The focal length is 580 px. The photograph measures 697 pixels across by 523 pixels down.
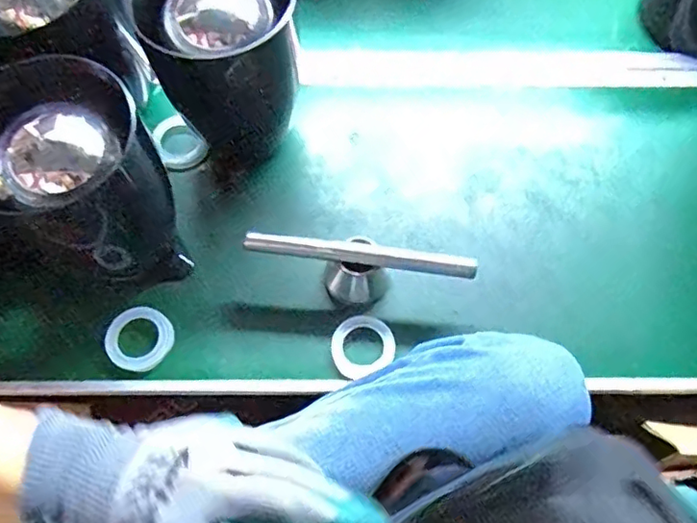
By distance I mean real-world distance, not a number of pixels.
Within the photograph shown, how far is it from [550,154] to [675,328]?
8.43 inches

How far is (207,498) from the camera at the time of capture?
0.28m

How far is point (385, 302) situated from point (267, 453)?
25.6 cm

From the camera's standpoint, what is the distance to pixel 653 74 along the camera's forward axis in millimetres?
651

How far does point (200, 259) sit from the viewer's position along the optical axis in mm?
573

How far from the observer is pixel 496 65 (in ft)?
2.18

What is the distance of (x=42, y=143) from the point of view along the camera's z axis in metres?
0.42

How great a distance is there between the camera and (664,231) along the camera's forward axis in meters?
0.58

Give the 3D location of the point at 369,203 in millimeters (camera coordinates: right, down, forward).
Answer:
(22, -59, 589)

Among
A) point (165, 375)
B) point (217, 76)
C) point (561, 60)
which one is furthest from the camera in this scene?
point (561, 60)

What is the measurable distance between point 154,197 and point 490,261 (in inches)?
12.53

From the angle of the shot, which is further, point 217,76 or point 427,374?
point 217,76

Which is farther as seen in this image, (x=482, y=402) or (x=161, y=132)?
(x=161, y=132)

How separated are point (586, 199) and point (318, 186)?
276 millimetres

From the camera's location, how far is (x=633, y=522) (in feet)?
0.78

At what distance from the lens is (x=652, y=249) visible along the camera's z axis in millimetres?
575

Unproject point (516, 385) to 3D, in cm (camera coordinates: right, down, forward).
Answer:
(11.3, 8.3, 38.6)

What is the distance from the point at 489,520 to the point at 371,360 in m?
0.27

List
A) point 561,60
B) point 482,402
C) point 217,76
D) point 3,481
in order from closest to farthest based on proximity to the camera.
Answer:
point 3,481 < point 482,402 < point 217,76 < point 561,60

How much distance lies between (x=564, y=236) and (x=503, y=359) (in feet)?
0.75

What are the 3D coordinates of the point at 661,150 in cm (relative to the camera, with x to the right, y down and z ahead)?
(33.2, -11.8, 60.5)

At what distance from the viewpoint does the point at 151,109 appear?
64.4 cm

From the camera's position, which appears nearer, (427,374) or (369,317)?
(427,374)
